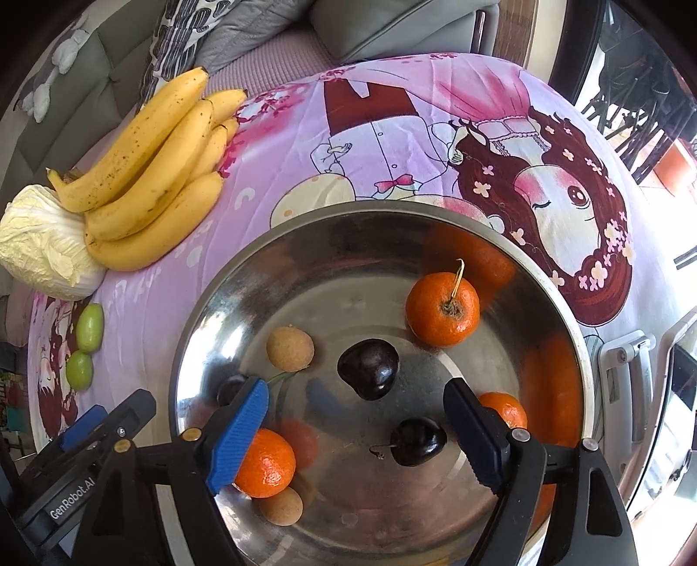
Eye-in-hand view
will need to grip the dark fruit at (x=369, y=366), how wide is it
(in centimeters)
It's about 2.8 centimeters across.
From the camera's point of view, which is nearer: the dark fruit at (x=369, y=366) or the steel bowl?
The closer one is the dark fruit.
